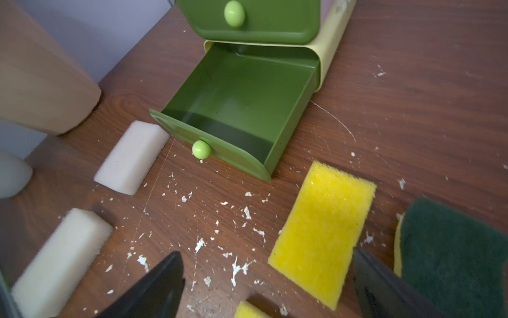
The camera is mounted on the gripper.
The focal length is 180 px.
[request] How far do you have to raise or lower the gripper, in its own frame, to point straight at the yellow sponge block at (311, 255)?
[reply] Down 0.070 m
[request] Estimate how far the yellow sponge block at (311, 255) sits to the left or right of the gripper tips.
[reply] Right 0.048 m
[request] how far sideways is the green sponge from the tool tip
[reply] Right 0.161 m
